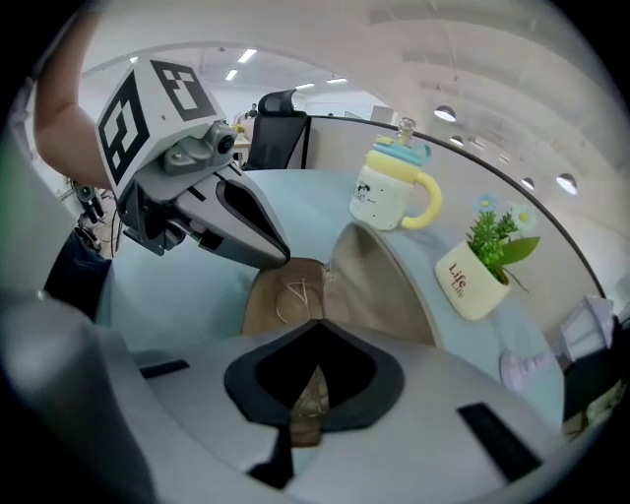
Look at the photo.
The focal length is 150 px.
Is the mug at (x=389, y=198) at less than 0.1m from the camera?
no
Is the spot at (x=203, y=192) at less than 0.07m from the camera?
no
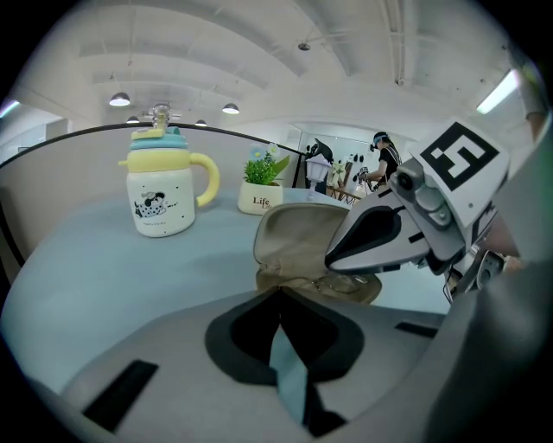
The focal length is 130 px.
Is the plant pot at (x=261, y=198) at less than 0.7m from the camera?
yes
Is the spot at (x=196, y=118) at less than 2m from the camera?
no
